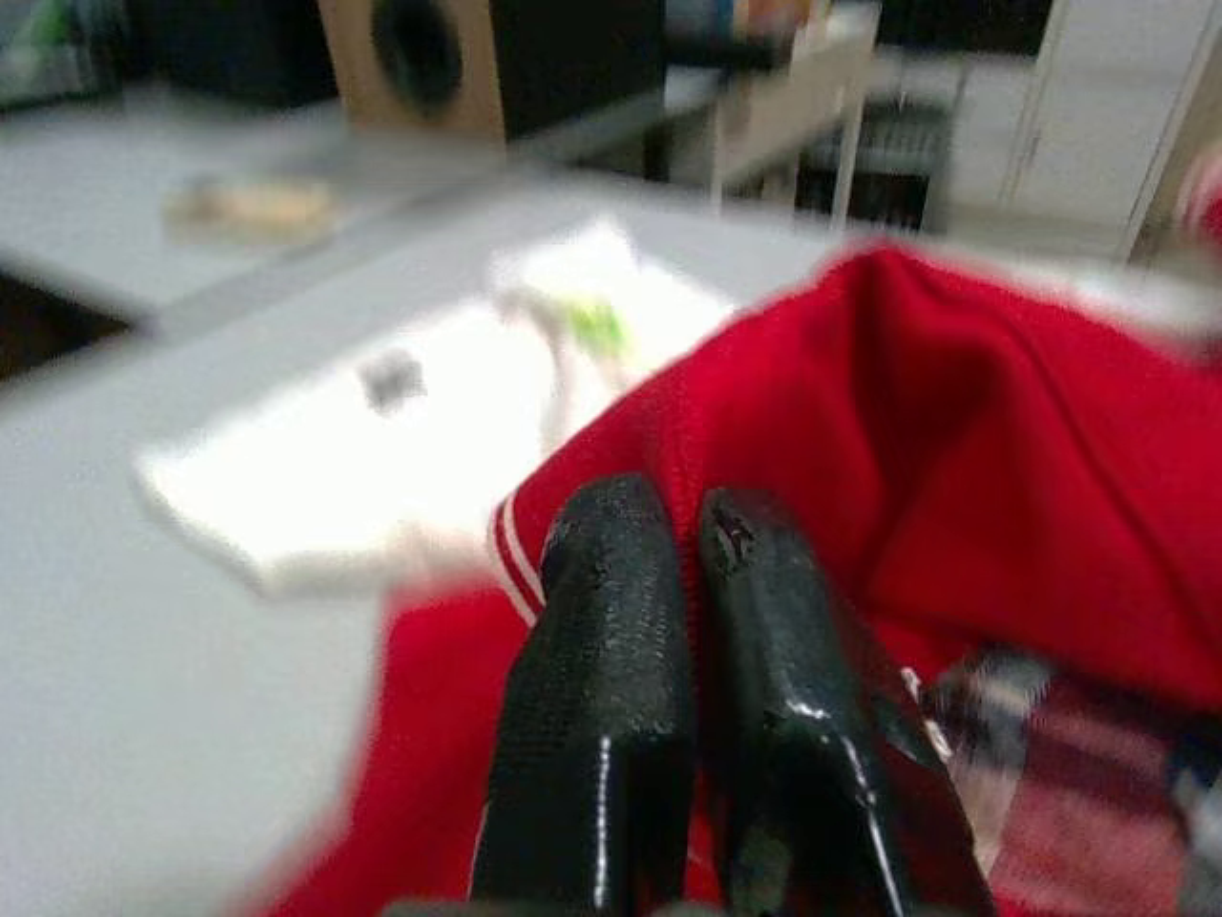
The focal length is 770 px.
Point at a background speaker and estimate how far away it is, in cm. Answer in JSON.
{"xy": [485, 67], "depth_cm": 64.9}
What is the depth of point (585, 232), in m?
0.540
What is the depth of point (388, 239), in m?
0.549
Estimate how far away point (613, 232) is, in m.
0.536
